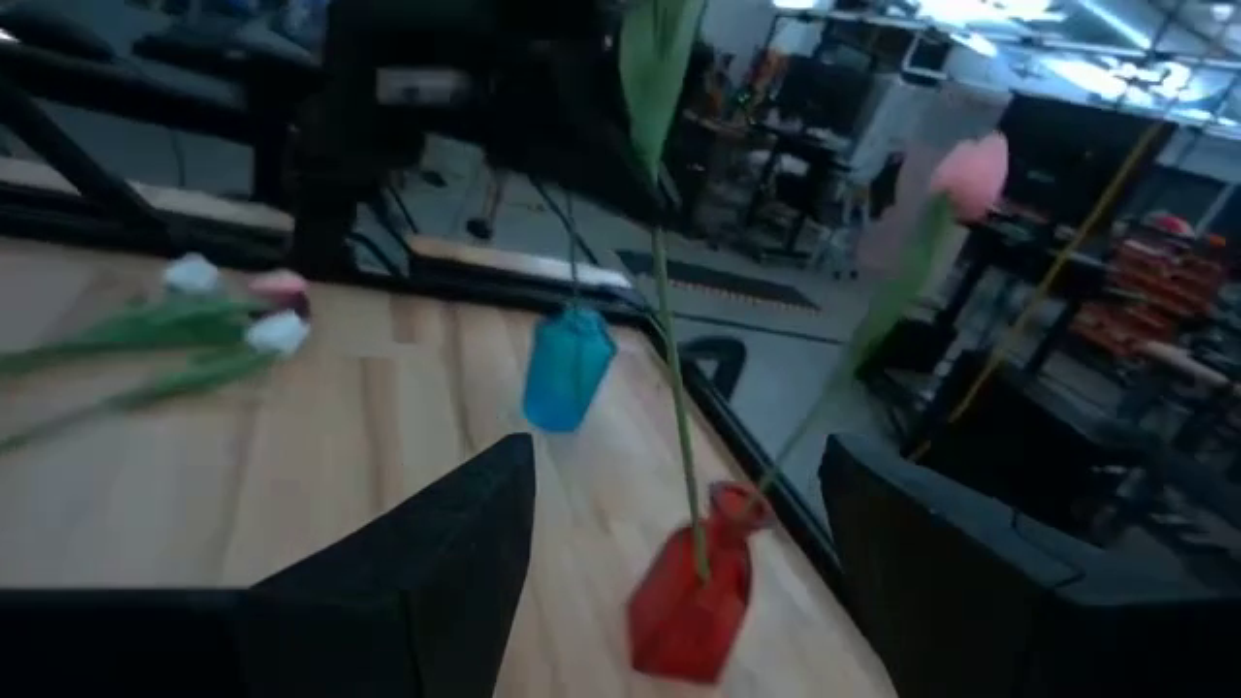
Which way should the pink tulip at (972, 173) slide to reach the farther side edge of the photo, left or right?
Left.
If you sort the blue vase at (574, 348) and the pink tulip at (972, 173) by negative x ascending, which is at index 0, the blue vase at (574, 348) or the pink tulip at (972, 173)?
The pink tulip.
